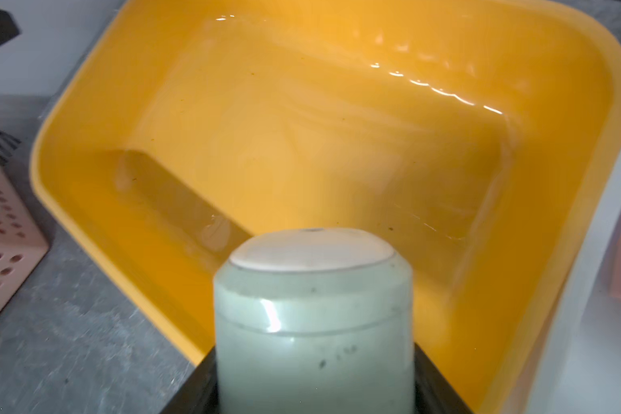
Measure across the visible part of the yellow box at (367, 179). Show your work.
Physical size ~ 36.1 cm
Endpoints: (52, 112), (586, 227)
Size in the image = sqrt((586 - 52)**2 + (227 - 112)**2) = 546 px
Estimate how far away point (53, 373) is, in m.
0.249
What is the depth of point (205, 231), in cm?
24.1
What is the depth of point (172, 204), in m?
0.257
